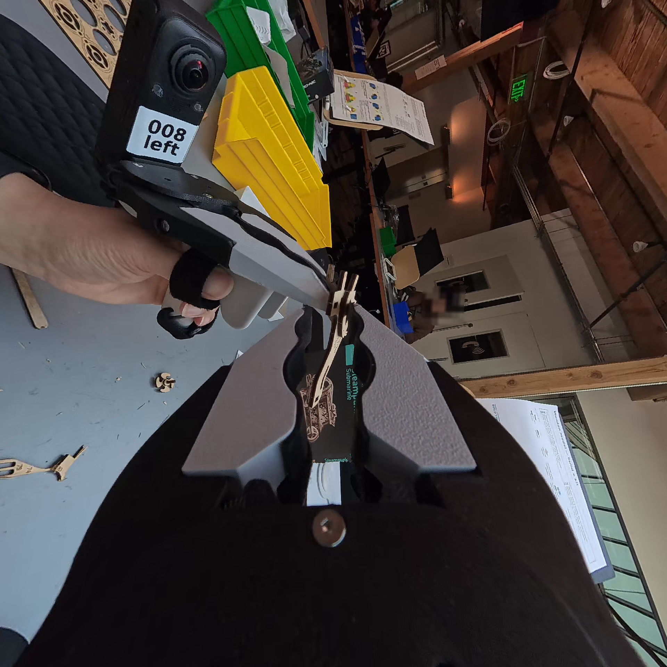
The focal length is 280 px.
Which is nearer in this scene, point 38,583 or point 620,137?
point 38,583

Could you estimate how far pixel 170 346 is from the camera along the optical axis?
1.109 ft

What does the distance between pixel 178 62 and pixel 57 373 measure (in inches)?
9.76

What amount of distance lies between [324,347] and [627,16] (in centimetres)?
501.9

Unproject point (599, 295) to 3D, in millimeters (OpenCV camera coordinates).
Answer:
(3787, -546, 3980)

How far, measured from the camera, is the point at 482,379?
262.4 centimetres

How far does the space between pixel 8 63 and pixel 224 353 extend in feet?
1.086

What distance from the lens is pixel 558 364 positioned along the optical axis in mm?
4029

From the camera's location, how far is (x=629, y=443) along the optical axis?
10.069ft

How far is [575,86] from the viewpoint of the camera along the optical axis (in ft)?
12.281

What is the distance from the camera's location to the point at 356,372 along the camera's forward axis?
0.363 feet

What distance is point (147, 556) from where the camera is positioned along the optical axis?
0.047m

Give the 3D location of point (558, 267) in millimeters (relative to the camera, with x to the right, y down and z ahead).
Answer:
(3545, -1038, 4411)

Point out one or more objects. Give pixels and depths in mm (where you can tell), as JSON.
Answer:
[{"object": "long slender wooden strip", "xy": [325, 364], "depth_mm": 158}, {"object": "tabletop", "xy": [72, 379], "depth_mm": 243}, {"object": "small wooden assembly", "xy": [341, 299], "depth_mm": 146}, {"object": "yellow bins", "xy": [273, 155]}]

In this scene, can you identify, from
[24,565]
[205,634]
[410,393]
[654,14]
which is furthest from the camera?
[654,14]

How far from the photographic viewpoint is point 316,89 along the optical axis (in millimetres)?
980

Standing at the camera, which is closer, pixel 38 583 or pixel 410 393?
pixel 410 393

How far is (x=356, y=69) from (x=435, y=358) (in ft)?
13.468
